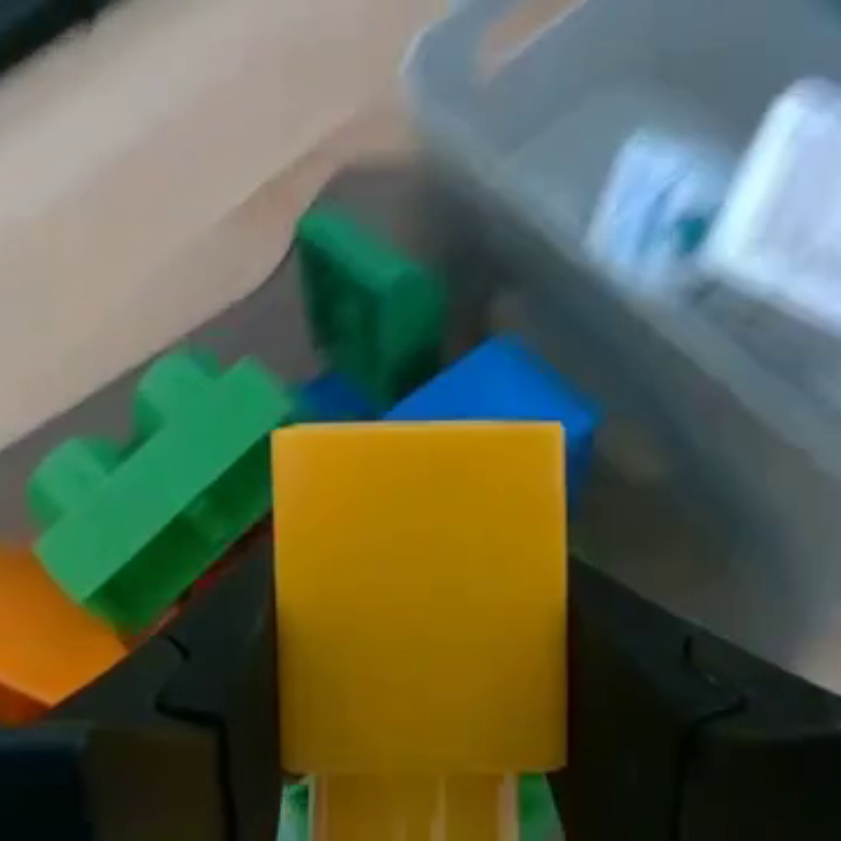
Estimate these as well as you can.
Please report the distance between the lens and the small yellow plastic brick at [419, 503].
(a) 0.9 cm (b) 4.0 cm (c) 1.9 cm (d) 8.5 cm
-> d
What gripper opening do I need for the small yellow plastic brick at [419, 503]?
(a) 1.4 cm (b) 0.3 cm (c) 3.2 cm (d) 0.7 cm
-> c
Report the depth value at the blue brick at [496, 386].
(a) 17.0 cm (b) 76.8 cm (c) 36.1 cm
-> a
